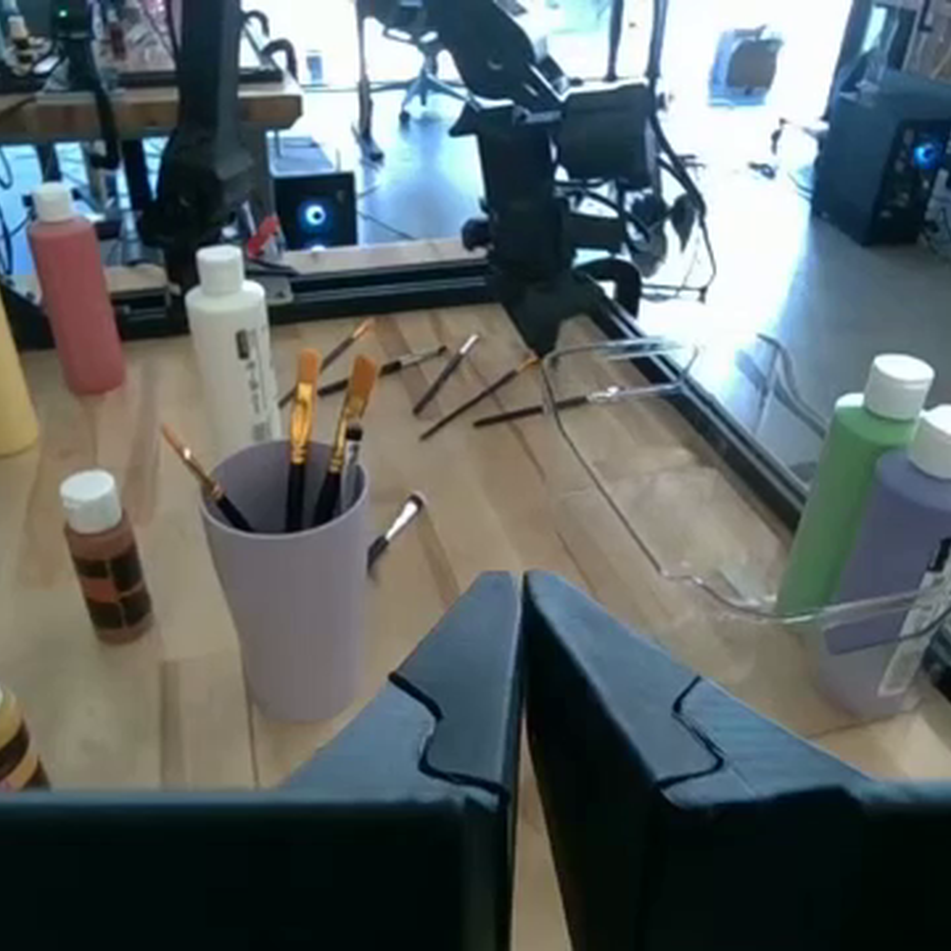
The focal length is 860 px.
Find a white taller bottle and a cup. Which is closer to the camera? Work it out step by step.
White taller bottle: pixel (228, 302), depth: about 52.8 cm
Cup: pixel (291, 577), depth: about 38.0 cm
Comparison: 38.0 < 52.8
Closer to the camera: cup
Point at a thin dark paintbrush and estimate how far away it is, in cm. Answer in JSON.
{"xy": [223, 503], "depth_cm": 38.8}
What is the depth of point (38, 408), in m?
0.685
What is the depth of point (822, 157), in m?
3.403
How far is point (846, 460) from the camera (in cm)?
41.9
